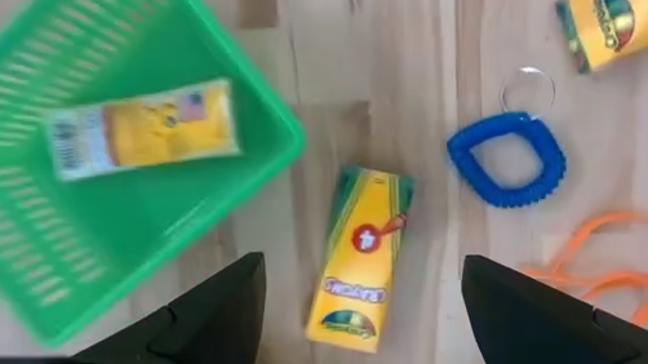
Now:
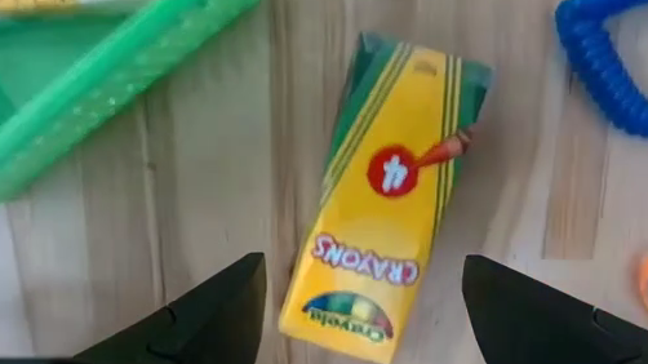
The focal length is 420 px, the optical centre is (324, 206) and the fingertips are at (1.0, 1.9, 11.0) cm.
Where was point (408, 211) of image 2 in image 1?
[377, 260]
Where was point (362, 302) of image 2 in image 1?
[355, 315]
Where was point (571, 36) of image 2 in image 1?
[455, 158]
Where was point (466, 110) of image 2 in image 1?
[403, 201]
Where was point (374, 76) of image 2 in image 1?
[351, 187]
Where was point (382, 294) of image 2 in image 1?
[367, 309]
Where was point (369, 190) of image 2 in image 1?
[354, 249]
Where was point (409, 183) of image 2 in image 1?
[376, 244]
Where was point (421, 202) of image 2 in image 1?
[384, 254]
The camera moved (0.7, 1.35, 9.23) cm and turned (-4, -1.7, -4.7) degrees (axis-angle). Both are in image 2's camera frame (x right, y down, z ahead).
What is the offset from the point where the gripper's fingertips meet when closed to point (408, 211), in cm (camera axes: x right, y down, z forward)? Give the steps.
Same point in image 1: (377, 260)
Lens distortion: small
Without the rotation = (377, 260) rotated by (4, 1.7, 4.7) degrees = (386, 235)
Shift in y = 235 - 211 = 24 px
Pixels from centre = 235 - 206 = 29 px
Depth = (focal length × move down - pixels from centre × move ahead) / shift = (420 × 1.35 - 29 × 9.23) / 24 = (567 - 267.67) / 24 = 299.33 / 24 = 12.5 cm
Right of the camera = (x - centre x) × depth / focal length = (408 - 324) × 12.5 / 420 = 2.5 cm
Down from the camera = (y - centre y) × depth / focal length = (211 - 206) × 12.5 / 420 = 0.1 cm
From the fingertips = (right, down, depth) - fingertips = (2.5, 0.1, 12.5) - (1.0, 1.9, 11.0) = (1.5, -1.8, 1.5) cm
If I closed now, would that point be between the fingertips? no
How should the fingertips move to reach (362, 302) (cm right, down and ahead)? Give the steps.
Same point in image 1: (355, 315)
Lens distortion: small
Without the rotation = (355, 315) rotated by (4, 1.7, 4.7) degrees = (359, 287)
Shift in y = 287 - 302 = -15 px
Pixels from centre = 287 - 206 = 81 px
Depth = (focal length × move down - pixels from centre × move ahead) / shift = (420 × 1.35 - 81 × 9.23) / (-15) = (567 - 747.63) / (-15) = -180.63 / (-15) = 12.0 cm
Right of the camera = (x - centre x) × depth / focal length = (362 - 324) × 12.0 / 420 = 1.1 cm
Down from the camera = (y - centre y) × depth / focal length = (302 - 206) × 12.0 / 420 = 2.7 cm
From the fingertips = (right, down, depth) - fingertips = (1.1, 2.7, 12.0) - (1.0, 1.9, 11.0) = (0.1, 0.8, 1.0) cm
If I closed now, would that point be between the fingertips? maybe
